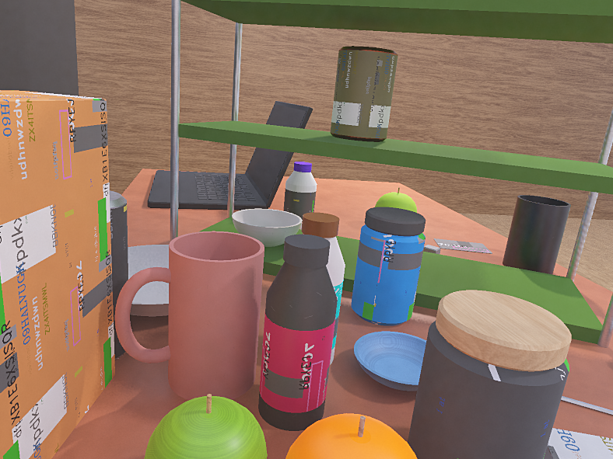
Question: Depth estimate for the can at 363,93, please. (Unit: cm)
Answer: 54.8 centimetres

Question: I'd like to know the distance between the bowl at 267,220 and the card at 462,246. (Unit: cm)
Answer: 33.7 centimetres

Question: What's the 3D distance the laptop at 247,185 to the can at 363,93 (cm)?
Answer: 53.6 centimetres

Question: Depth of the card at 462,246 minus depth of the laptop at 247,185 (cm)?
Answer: -27.3 centimetres

